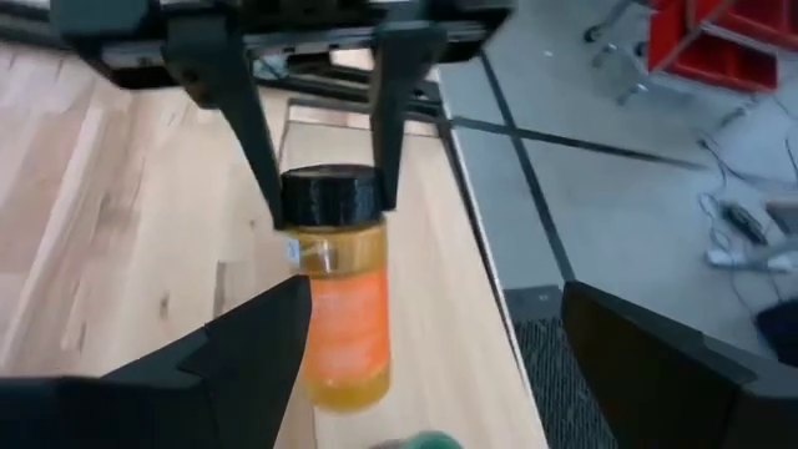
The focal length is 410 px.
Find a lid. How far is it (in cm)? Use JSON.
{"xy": [331, 192], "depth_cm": 16.2}
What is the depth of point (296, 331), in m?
0.095
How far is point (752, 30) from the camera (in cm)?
249.9
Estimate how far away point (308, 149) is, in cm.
55.6
